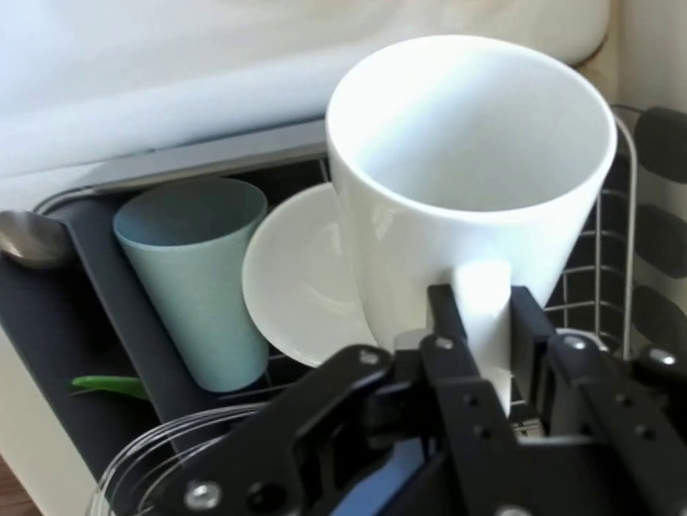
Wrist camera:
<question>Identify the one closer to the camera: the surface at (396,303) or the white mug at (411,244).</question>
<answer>white mug at (411,244)</answer>
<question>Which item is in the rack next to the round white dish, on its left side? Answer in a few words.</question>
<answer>A pale teal cup</answer>
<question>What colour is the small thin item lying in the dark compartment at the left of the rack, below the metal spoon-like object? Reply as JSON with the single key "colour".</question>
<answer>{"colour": "green"}</answer>
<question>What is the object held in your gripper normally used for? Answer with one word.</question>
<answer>Drinking</answer>
